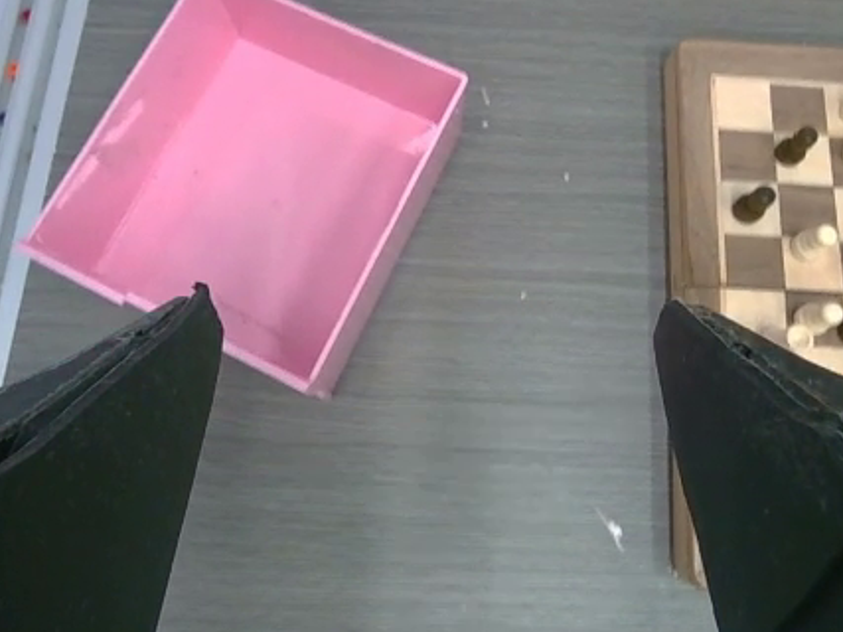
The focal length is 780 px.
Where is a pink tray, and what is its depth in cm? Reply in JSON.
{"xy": [399, 228], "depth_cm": 37.2}
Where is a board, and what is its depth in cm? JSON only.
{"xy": [745, 261], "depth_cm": 39.8}
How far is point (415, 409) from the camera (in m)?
0.40
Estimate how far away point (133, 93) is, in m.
0.37
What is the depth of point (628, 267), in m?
0.42
